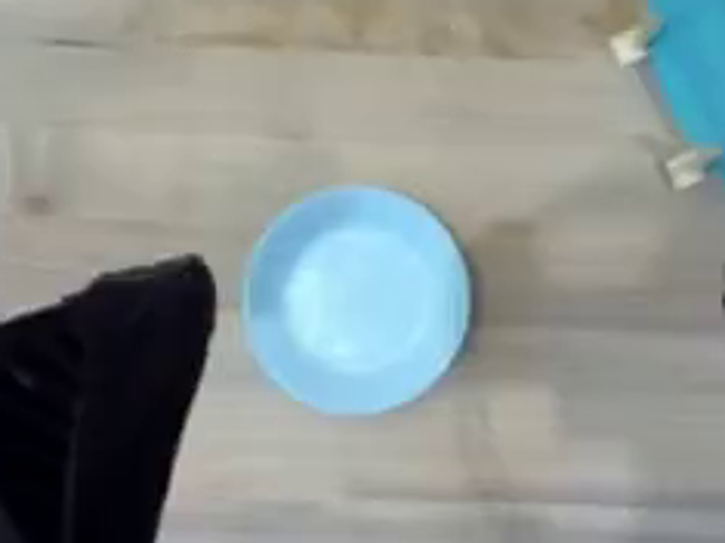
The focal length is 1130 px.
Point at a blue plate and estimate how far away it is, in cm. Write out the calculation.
Position in the image: (359, 279)
Endpoints: (354, 189), (354, 414)
Span in the image = 414 − 189 = 225 px
Actual span ≈ 11.3 cm
Depth = focal length × actual span / span in the image = 1130 × 11.3 / 225 = 56.8 cm
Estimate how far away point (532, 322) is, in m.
0.572
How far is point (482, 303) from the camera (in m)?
0.573
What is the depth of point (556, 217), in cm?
57.5
